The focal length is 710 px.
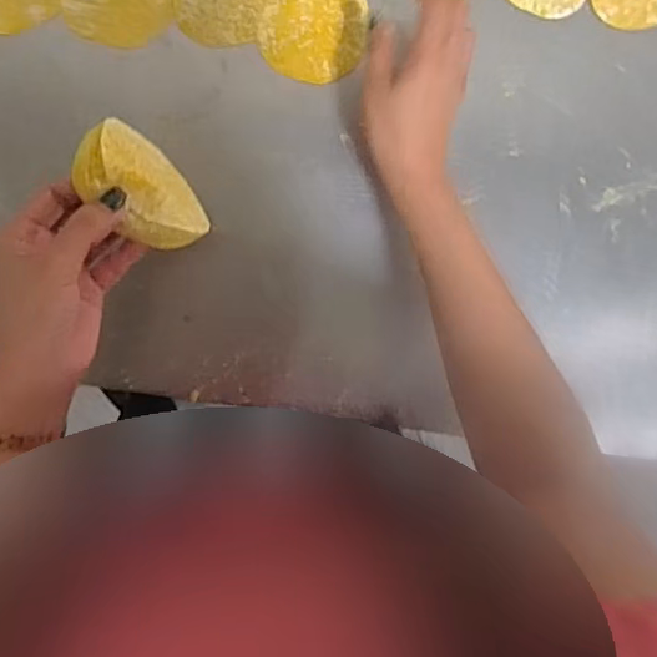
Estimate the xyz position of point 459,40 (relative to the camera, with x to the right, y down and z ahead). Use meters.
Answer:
(0.086, -0.190, 0.451)

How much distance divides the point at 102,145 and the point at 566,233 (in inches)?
14.14

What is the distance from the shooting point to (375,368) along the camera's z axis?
1.810 feet

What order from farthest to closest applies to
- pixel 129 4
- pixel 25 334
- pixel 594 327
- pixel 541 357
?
pixel 594 327 → pixel 129 4 → pixel 541 357 → pixel 25 334

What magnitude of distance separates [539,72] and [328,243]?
0.21 m

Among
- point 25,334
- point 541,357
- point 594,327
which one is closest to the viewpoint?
point 25,334

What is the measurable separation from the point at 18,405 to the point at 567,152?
16.93 inches

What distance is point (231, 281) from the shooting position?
1.796ft

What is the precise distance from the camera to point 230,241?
546 millimetres

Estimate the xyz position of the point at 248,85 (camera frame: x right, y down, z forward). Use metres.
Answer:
(-0.061, -0.186, 0.523)

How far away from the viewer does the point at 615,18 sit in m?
0.54

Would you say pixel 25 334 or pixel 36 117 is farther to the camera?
pixel 36 117

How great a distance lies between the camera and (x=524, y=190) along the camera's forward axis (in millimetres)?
546

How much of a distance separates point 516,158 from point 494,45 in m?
0.09

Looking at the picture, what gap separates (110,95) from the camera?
1.679 ft

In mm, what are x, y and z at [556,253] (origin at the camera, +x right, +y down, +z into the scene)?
(179, -60, 553)

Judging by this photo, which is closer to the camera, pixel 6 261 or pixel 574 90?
pixel 6 261

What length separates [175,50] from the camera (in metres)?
0.51

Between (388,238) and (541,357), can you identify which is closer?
(541,357)

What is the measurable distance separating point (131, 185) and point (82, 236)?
0.04 m

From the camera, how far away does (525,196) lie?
547mm

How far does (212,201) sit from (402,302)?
6.56 inches

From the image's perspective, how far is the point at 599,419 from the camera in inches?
22.33
